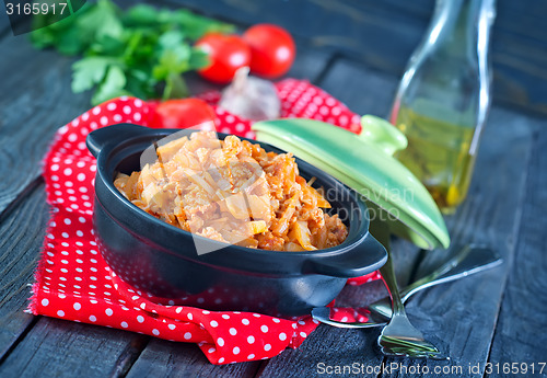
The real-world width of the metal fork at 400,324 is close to 22 millimetres.
